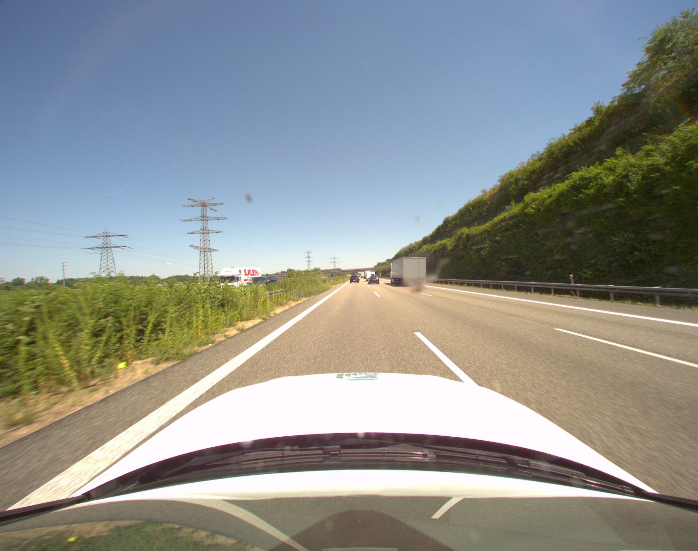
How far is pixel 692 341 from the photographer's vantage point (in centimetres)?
548

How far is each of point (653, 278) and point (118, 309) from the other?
844 inches

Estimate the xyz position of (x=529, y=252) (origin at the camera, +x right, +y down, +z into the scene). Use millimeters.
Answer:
(15821, -1941, 23577)

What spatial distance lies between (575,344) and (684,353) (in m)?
1.52

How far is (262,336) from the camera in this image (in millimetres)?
6721

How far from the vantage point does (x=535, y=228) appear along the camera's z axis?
23.9 metres

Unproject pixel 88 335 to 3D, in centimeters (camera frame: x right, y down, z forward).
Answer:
(-443, 102, 436)

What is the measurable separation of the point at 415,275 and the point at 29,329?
102 ft

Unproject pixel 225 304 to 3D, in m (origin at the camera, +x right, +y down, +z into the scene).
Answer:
(-4.37, 1.02, 8.90)

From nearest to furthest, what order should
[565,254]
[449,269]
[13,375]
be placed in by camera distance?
[13,375]
[565,254]
[449,269]

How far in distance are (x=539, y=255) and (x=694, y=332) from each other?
18.4 metres

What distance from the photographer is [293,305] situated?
1417cm

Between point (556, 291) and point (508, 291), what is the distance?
3.11 metres

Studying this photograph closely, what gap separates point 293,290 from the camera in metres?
18.0

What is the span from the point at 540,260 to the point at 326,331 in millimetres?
22680

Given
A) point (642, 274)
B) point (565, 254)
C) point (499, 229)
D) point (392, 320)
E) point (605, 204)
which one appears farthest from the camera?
point (499, 229)

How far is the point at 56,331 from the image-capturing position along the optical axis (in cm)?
403

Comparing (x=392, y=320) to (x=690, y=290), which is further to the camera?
(x=690, y=290)

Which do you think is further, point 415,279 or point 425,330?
point 415,279

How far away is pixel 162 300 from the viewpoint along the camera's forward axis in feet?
17.7

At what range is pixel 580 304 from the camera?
1207 centimetres

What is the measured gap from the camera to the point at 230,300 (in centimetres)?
941

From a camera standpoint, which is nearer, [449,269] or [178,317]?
[178,317]
